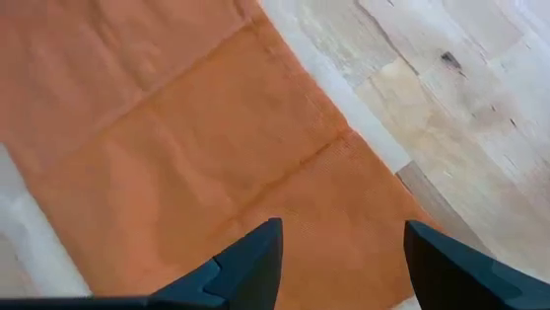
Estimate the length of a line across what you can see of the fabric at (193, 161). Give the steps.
Physical span ≈ 22.7 cm
Edges: (73, 259), (305, 72)
Span in pixels = sqrt((305 - 73)^2 + (259 - 72)^2) = 298 px
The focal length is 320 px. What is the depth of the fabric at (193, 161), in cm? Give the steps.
Distance from the camera = focal length * physical span / span in pixels = 320 * 22.7 / 298 = 24.4 cm
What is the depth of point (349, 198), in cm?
23.1
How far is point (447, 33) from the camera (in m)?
0.240
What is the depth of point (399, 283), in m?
0.223
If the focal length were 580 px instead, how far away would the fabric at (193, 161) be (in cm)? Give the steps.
Distance from the camera = focal length * physical span / span in pixels = 580 * 22.7 / 298 = 44.2 cm
